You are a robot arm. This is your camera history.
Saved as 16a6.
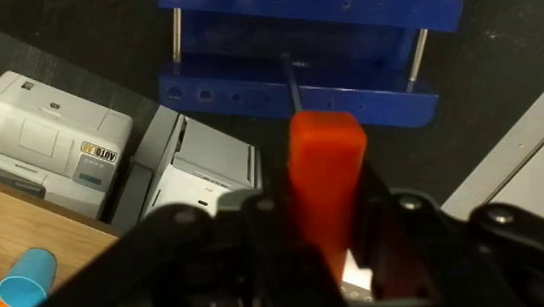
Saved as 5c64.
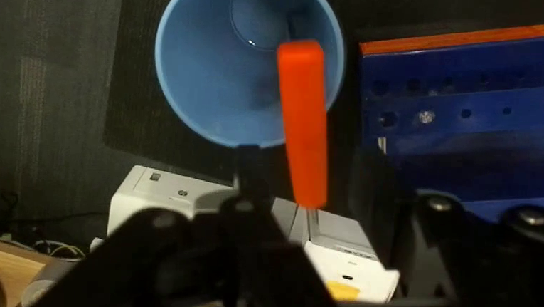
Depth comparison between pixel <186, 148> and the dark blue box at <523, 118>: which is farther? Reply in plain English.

Checking pixel <186, 148> against the dark blue box at <523, 118>, the farther from the camera turns out to be pixel <186, 148>.

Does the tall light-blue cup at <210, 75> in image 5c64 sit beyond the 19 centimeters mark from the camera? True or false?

true

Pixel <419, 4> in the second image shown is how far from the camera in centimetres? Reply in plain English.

From the look of it, pixel <419, 4> in the second image shown is 36.1 centimeters from the camera.

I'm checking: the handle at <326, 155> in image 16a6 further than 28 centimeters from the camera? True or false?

false

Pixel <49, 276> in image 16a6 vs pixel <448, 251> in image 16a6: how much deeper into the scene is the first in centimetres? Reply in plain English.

Behind pixel <448, 251> in image 16a6, at a greater camera distance, sits pixel <49, 276> in image 16a6, by 71.5 centimeters.

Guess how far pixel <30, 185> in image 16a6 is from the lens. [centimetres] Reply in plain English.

Measured from the camera, pixel <30, 185> in image 16a6 is 131.4 centimeters away.

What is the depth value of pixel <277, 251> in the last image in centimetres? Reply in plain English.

The estimated depth of pixel <277, 251> in the last image from the camera is 10.1 centimeters.

